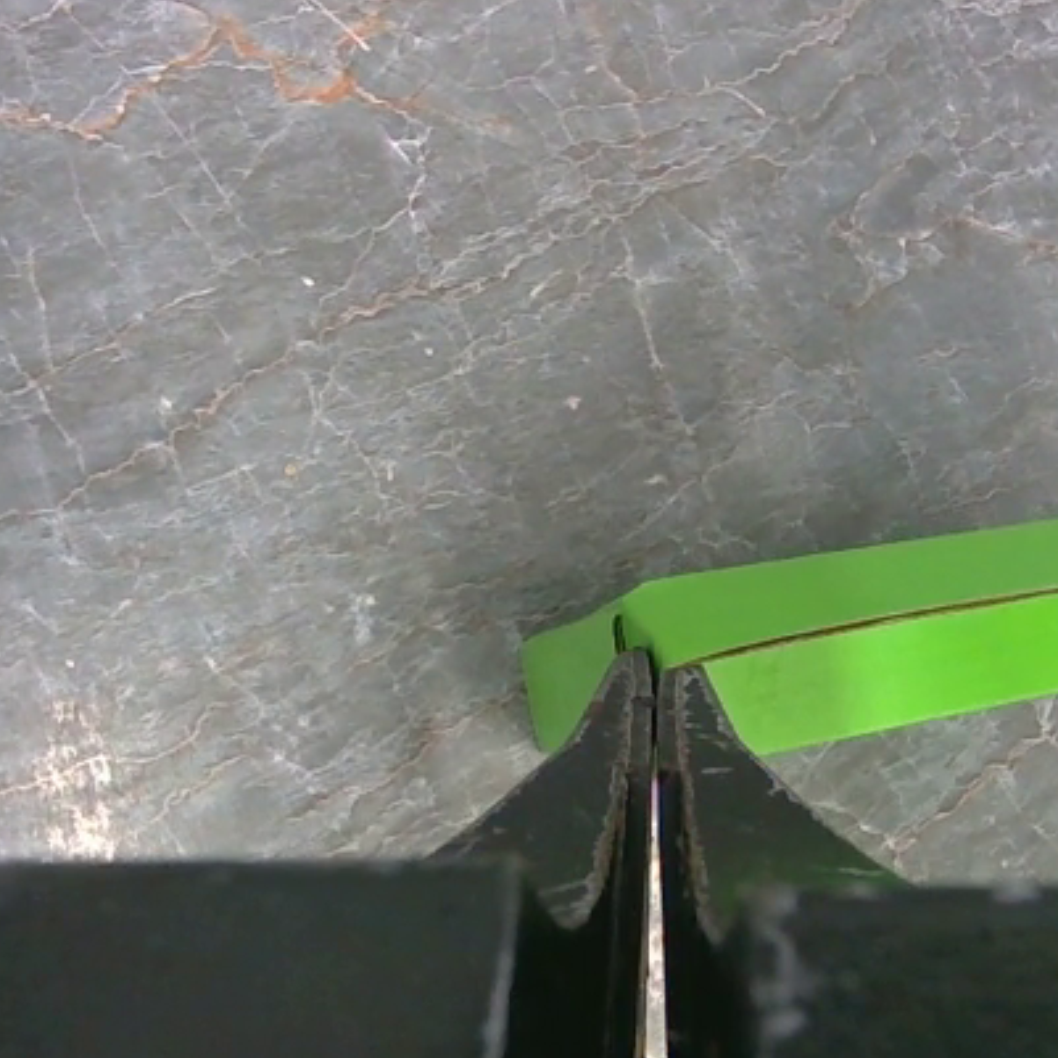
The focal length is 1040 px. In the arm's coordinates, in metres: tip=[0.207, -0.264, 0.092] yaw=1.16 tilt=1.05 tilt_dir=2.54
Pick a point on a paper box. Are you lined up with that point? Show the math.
Paper box: pixel (972, 626)
Where the gripper would land if it went straight down: (550, 697)
Error right in the image: about 0.059 m
Error up in the image: about 0.010 m
Image right, in the arm's axes = (cos(yaw), sin(yaw)) = (cos(1.16), sin(1.16)) = (0.399, 0.917)
Image up, in the arm's axes = (-sin(yaw), cos(yaw)) = (-0.917, 0.399)
Move = error right * image right + error up * image up = 0.059 * (0.399, 0.917) + 0.010 * (-0.917, 0.399) = (0.014, 0.058) m
Goal = tip + move = (0.207, -0.264) + (0.014, 0.058) = (0.221, -0.206) m
Length of the move = sqrt(0.014^2 + 0.058^2) = 0.060 m
Lined up (within 0.02 m)? 0.060 >= 0.02, so no
